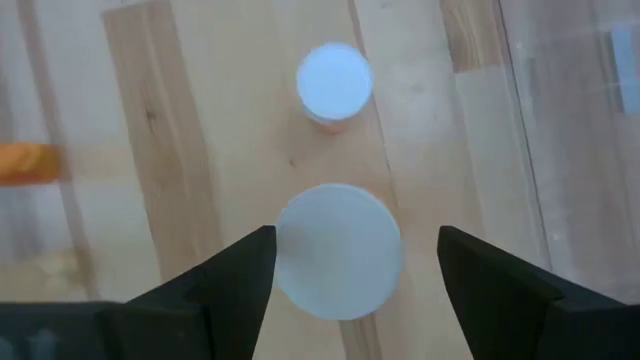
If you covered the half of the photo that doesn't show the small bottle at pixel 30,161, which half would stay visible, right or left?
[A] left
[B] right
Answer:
[A] left
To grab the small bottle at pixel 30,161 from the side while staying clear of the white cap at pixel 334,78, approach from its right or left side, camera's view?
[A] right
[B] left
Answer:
[B] left
